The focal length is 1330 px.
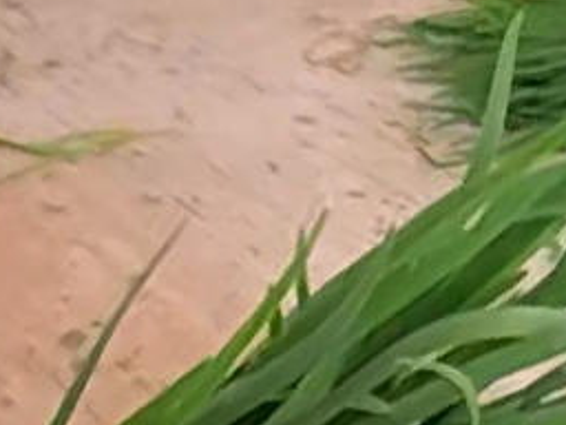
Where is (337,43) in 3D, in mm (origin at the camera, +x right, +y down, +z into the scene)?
(39, -122, 958)

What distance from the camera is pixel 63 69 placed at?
0.925 meters

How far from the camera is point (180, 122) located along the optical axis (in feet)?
2.800

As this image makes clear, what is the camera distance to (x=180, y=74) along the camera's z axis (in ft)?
3.007

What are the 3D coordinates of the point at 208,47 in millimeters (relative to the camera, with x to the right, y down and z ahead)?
(-53, -117, 942)

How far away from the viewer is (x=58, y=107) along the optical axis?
88.5cm

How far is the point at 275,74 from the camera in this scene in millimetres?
901

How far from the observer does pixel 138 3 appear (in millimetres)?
1030

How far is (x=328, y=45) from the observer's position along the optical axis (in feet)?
3.122

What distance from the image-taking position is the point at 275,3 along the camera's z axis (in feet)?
3.327

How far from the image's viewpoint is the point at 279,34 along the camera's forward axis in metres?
0.962
